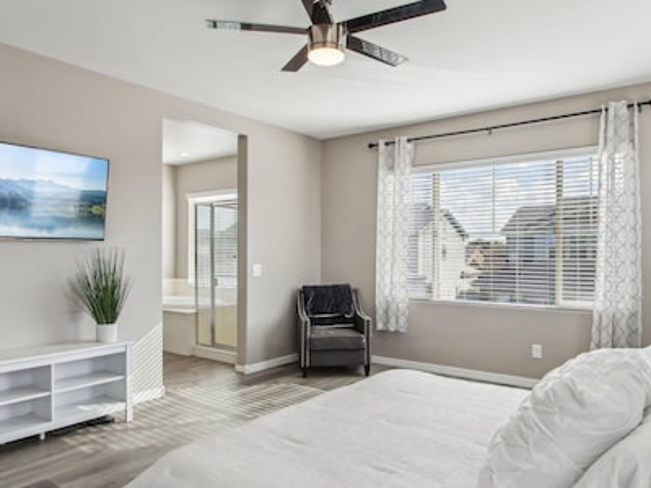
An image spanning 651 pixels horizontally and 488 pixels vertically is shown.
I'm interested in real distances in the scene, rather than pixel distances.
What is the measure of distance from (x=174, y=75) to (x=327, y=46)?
6.33 feet

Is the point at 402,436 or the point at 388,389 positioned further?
the point at 388,389

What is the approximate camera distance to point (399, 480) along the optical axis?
5.13ft

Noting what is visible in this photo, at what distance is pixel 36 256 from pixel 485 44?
3467 millimetres

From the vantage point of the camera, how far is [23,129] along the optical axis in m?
3.49

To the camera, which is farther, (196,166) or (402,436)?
(196,166)

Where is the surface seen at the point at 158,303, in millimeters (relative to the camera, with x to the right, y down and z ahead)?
(-1468, 525, 4342)

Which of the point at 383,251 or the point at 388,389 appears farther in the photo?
the point at 383,251

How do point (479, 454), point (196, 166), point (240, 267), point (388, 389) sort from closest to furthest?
point (479, 454), point (388, 389), point (240, 267), point (196, 166)

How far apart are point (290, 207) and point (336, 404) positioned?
367cm

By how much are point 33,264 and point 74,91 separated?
1.33 meters

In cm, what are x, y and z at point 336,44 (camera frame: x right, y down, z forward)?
(5, -100, 252)

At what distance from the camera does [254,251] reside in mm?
5317

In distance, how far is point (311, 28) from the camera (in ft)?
8.25

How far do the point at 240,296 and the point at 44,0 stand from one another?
3.22 metres

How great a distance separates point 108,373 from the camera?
12.6ft

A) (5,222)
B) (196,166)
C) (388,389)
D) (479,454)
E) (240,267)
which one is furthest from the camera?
(196,166)

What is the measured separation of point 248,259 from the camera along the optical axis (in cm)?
525

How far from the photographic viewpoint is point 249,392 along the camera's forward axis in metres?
4.48

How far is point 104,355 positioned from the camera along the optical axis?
12.2 ft

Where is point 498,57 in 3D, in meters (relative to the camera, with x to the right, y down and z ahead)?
(1.25, -1.34, 3.65)

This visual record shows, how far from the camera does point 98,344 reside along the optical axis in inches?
142

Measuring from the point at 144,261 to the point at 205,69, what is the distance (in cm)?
166
